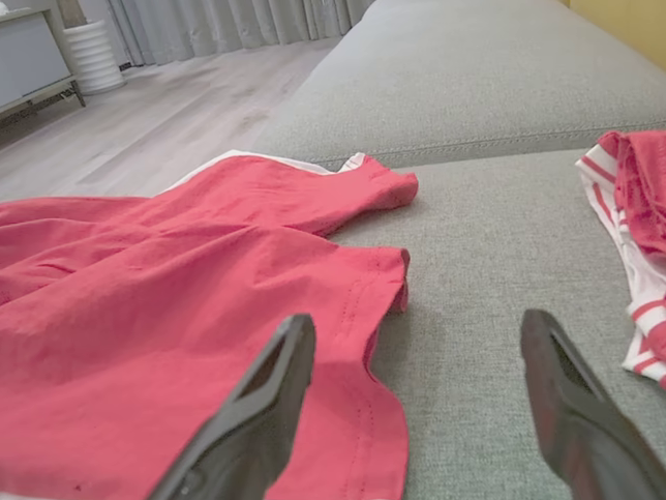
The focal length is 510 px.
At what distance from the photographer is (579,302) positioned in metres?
0.210

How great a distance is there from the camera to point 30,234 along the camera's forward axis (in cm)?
33.6

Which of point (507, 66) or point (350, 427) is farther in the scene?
point (507, 66)

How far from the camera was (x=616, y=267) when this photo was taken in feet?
0.742

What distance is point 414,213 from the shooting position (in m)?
0.313

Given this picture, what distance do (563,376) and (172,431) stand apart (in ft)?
0.524

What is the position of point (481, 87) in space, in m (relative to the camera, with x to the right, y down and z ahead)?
(0.178, -0.195, 0.607)

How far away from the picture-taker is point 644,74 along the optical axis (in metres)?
0.588

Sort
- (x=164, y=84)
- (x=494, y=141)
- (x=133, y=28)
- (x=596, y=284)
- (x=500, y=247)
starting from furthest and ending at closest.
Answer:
1. (x=133, y=28)
2. (x=164, y=84)
3. (x=494, y=141)
4. (x=500, y=247)
5. (x=596, y=284)

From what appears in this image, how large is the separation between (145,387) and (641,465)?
0.198 m

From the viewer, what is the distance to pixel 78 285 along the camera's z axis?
0.255 metres

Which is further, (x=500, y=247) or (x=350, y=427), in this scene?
(x=500, y=247)

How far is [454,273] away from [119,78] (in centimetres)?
351.5

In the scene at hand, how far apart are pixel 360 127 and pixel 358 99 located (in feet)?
0.252

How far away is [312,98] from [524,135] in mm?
318

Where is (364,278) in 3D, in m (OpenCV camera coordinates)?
(0.013, 0.012, 0.215)

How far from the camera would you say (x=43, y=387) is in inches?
9.34

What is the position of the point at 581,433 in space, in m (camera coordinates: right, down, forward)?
(0.038, 0.028, 0.072)

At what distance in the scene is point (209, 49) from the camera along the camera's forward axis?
3.825 metres

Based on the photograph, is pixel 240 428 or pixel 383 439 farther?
pixel 383 439

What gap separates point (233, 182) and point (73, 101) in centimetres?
320.6

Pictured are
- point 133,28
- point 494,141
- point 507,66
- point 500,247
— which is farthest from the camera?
point 133,28

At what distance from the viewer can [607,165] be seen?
26.7 cm
